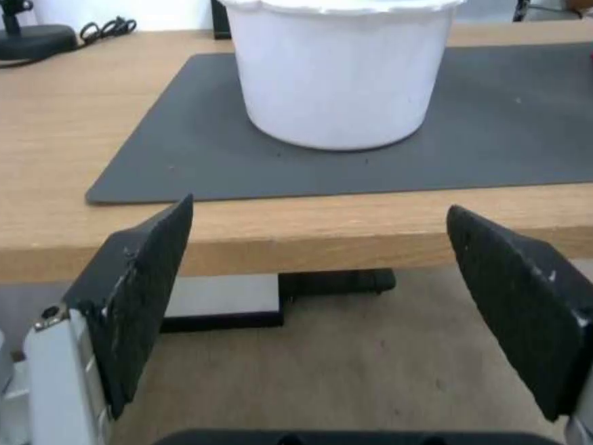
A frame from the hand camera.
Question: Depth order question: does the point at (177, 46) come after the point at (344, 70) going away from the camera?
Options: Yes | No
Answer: Yes

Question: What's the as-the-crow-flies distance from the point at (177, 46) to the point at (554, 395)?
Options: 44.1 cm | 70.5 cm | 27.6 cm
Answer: 70.5 cm

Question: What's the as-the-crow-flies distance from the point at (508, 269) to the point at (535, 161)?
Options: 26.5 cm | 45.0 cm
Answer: 26.5 cm

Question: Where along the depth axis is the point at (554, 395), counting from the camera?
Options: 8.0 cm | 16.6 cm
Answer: 8.0 cm

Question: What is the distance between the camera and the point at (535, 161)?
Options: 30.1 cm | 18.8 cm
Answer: 30.1 cm

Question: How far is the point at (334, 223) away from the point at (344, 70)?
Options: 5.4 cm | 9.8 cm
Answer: 9.8 cm

